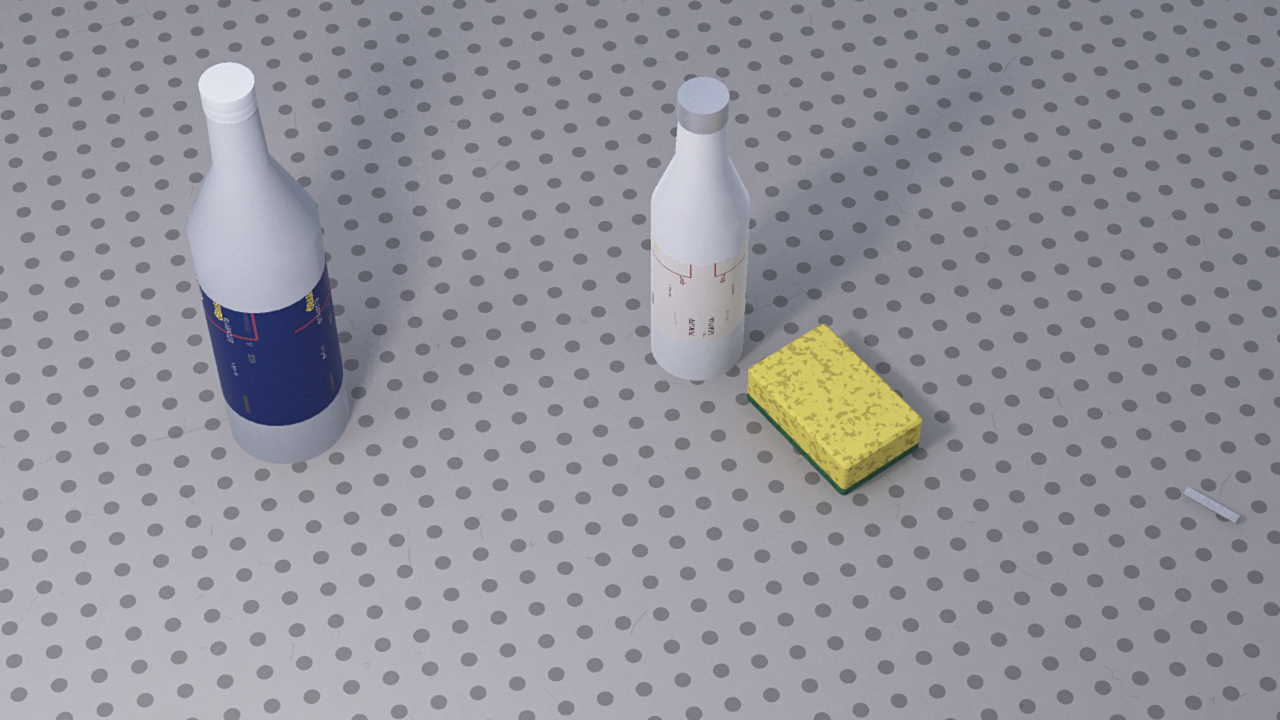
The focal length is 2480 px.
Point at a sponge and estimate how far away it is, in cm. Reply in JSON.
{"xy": [834, 409], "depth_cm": 154.2}
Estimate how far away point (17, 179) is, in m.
1.704
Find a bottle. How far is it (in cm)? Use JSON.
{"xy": [264, 285], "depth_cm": 141.9}
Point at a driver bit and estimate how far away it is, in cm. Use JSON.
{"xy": [1212, 505], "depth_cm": 152.8}
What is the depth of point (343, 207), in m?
1.688
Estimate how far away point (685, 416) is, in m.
1.578
